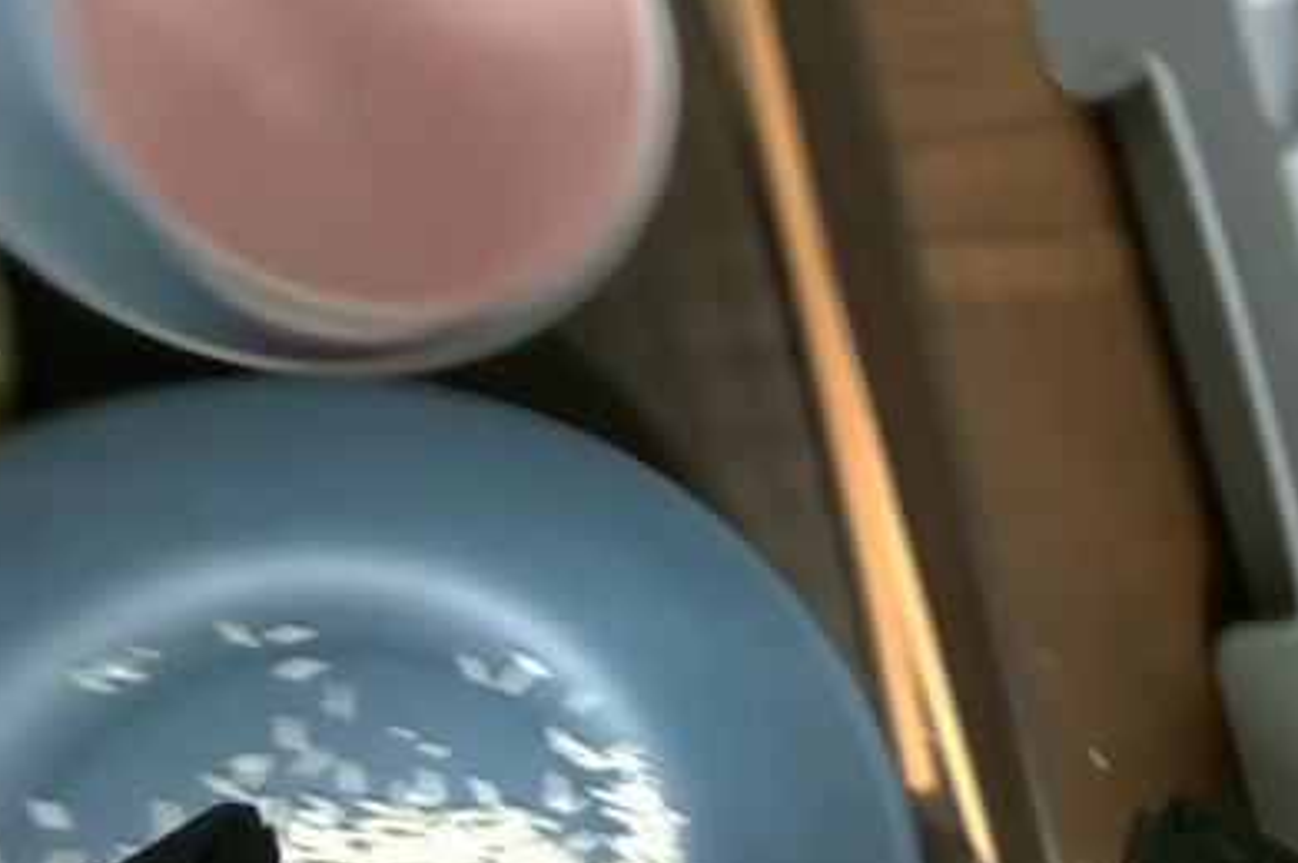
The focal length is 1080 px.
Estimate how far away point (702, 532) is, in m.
0.188
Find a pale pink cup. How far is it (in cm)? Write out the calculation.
Position in the image: (363, 48)
Edge pixels: (74, 109), (675, 109)
Size in the image = 675 - 74 = 601 px
Actual size: about 7.5 cm
Distance = focal length * actual size / size in the image = 1080 * 7.5 / 601 = 13.5 cm
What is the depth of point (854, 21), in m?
0.276
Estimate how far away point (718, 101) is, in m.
0.254
